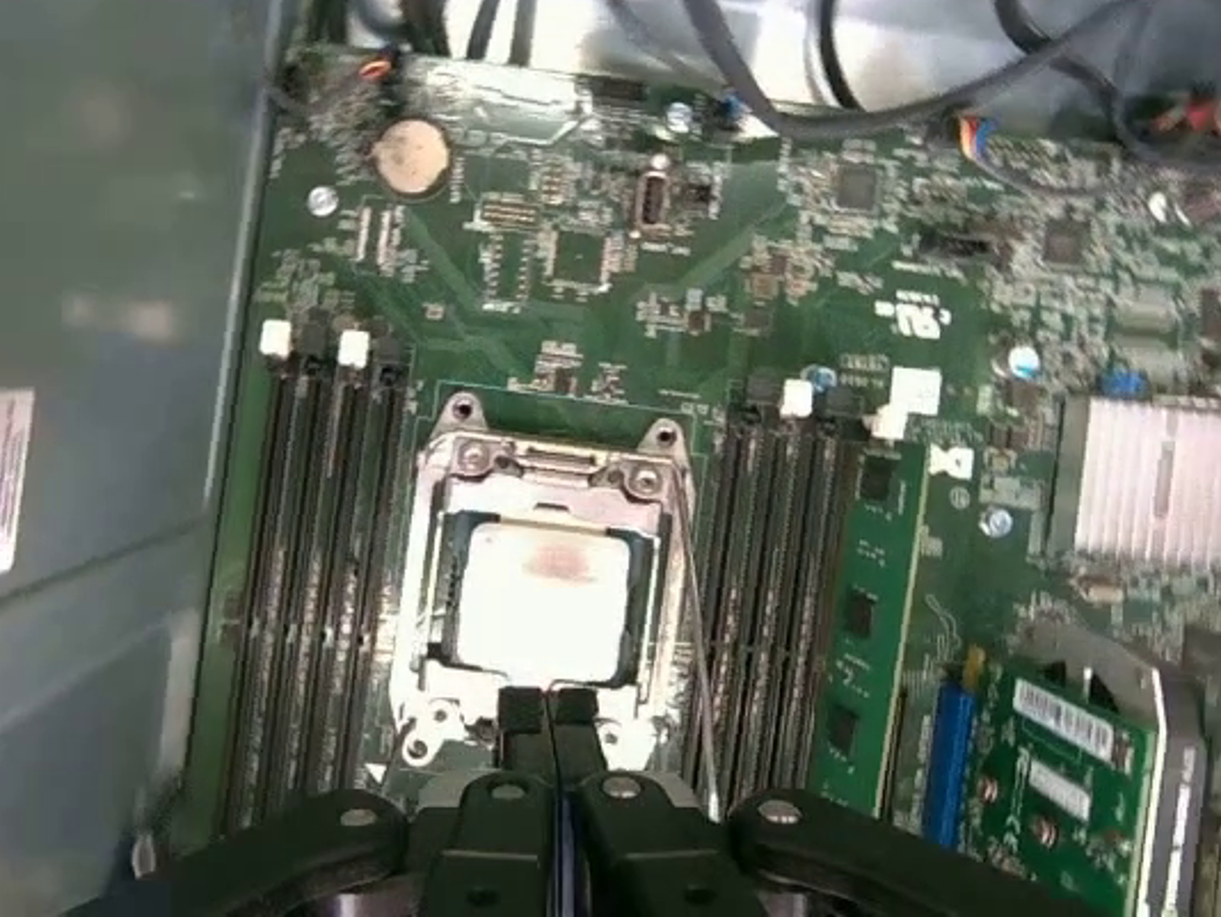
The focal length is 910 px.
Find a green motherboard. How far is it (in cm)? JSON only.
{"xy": [874, 339], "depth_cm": 24.8}
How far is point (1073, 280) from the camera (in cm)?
24.7
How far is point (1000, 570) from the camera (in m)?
0.246
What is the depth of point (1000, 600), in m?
0.246
